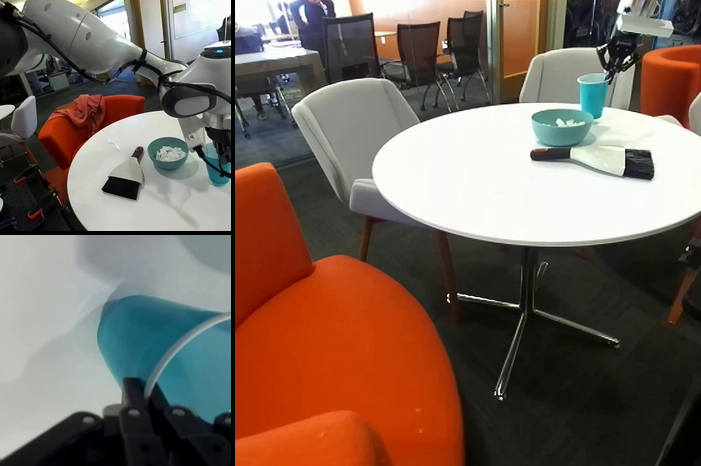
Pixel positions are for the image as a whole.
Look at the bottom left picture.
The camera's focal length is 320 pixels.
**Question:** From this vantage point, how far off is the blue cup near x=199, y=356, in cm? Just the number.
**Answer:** 22.3

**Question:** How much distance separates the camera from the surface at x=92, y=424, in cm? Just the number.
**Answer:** 11.6

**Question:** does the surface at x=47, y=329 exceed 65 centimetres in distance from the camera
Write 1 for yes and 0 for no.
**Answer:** 0

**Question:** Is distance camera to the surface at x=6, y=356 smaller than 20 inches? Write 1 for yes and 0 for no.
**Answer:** 1

